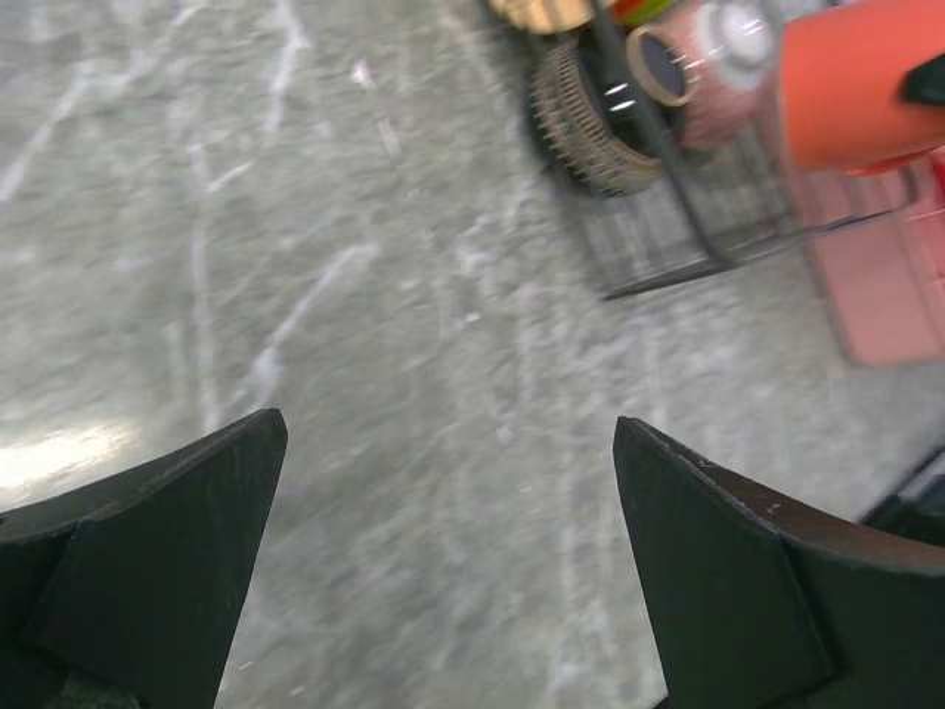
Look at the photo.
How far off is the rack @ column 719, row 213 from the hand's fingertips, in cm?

41.6 cm.

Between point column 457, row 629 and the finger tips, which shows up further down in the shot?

Point column 457, row 629.

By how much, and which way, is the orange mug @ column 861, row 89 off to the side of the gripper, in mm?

193 mm to the right.

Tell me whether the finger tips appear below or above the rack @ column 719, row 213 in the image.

Below.

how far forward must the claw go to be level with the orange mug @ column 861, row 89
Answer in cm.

19.8 cm.

